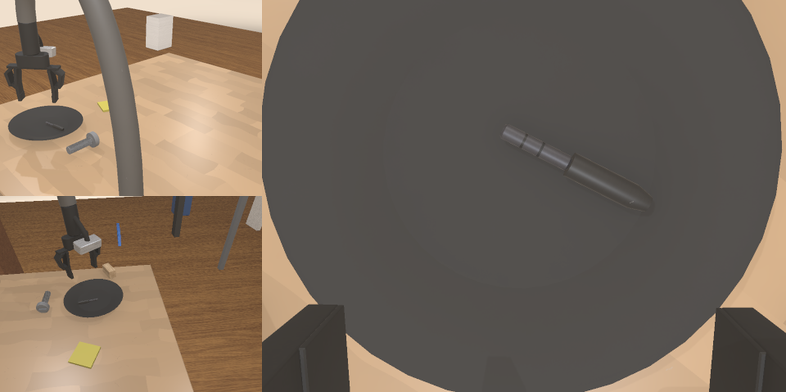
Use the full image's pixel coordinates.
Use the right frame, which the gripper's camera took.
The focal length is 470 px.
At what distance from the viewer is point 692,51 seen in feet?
0.580

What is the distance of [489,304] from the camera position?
0.647 ft

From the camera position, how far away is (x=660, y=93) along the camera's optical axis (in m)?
0.185

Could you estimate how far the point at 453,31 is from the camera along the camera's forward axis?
18.2 centimetres

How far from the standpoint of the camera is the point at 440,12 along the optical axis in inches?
7.00

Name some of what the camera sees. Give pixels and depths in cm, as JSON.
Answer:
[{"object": "plate", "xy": [498, 220], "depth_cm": 19.5}]

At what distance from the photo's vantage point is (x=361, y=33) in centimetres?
17.4

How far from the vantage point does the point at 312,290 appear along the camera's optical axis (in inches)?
7.15

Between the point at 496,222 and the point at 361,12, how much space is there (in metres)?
0.096

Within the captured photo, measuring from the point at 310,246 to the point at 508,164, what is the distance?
0.084m

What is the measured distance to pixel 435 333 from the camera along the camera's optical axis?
192 millimetres

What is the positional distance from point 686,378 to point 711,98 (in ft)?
0.408

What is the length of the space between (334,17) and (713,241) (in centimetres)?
16.7

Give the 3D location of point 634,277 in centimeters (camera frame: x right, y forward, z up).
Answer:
(4.6, 19.4, -3.4)

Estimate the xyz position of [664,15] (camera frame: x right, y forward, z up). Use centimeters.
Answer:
(5.2, 17.5, 6.7)
